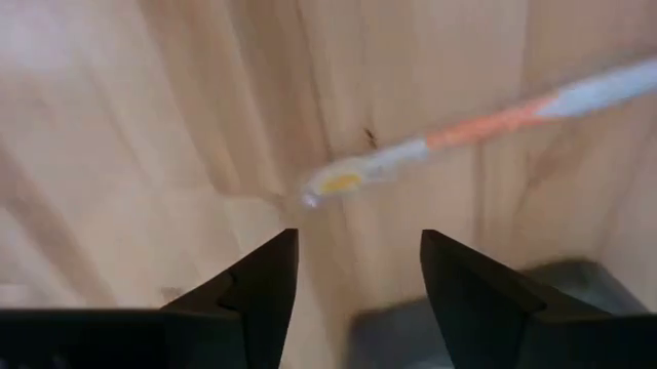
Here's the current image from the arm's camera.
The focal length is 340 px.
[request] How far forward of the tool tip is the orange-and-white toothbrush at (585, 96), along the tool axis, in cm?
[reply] 5.9 cm.
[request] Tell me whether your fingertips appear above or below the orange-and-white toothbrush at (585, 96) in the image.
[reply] Below.
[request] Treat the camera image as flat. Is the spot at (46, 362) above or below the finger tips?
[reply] Below.
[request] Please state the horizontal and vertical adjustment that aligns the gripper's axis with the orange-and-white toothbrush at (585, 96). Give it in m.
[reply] Right: 0.106 m and up: 0.041 m.
